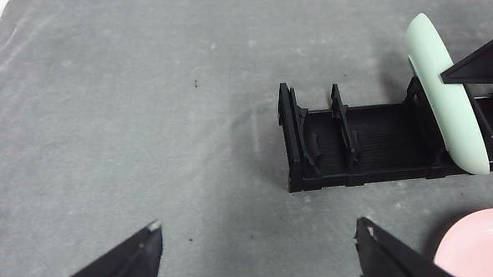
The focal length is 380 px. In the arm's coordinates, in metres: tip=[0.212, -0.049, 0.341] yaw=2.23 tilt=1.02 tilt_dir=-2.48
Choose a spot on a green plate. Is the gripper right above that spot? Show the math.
Green plate: at (446, 98)
Where the gripper would land: below the image
Offset right in the image ≈ 0.176 m
Offset up in the image ≈ 0.203 m
Image right, in the arm's axes = (cos(yaw), sin(yaw)) = (cos(2.23), sin(2.23)) = (-0.612, 0.790)
Image up, in the arm's axes = (-sin(yaw), cos(yaw)) = (-0.790, -0.612)
Move = offset right · image right + offset up · image up = 0.176 · (-0.612, 0.790) + 0.203 · (-0.790, -0.612) = (-0.268, 0.015) m
Target = tip + move = (0.212, -0.049) + (-0.268, 0.015) = (-0.056, -0.034) m
Distance to move = √((-0.268)² + 0.015²) = 0.268 m
Lined up (within 0.02 m)? 0.268 ≥ 0.02, so no
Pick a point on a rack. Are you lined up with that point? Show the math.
Rack: at (363, 141)
Where the gripper would land: below the image
Offset right in the image ≈ 0.138 m
Offset up in the image ≈ 0.264 m
Image right, in the arm's axes = (cos(yaw), sin(yaw)) = (cos(2.23), sin(2.23)) = (-0.612, 0.790)
Image up, in the arm's axes = (-sin(yaw), cos(yaw)) = (-0.790, -0.612)
Move = offset right · image right + offset up · image up = 0.138 · (-0.612, 0.790) + 0.264 · (-0.790, -0.612) = (-0.293, -0.053) m
Target = tip + move = (0.212, -0.049) + (-0.293, -0.053) = (-0.081, -0.102) m
Distance to move = √((-0.293)² + (-0.053)²) = 0.298 m
Lined up (within 0.02 m)? 0.298 ≥ 0.02, so no
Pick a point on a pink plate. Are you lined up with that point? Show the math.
Pink plate: at (488, 253)
Where the gripper would land: below the image
Offset right in the image ≈ 0.255 m
Offset up in the image ≈ 0.111 m
Image right, in the arm's axes = (cos(yaw), sin(yaw)) = (cos(2.23), sin(2.23)) = (-0.612, 0.790)
Image up, in the arm's axes = (-sin(yaw), cos(yaw)) = (-0.790, -0.612)
Move = offset right · image right + offset up · image up = 0.255 · (-0.612, 0.790) + 0.111 · (-0.790, -0.612) = (-0.244, 0.134) m
Target = tip + move = (0.212, -0.049) + (-0.244, 0.134) = (-0.032, 0.085) m
Distance to move = √((-0.244)² + 0.134²) = 0.278 m
Lined up (within 0.02 m)? 0.278 ≥ 0.02, so no
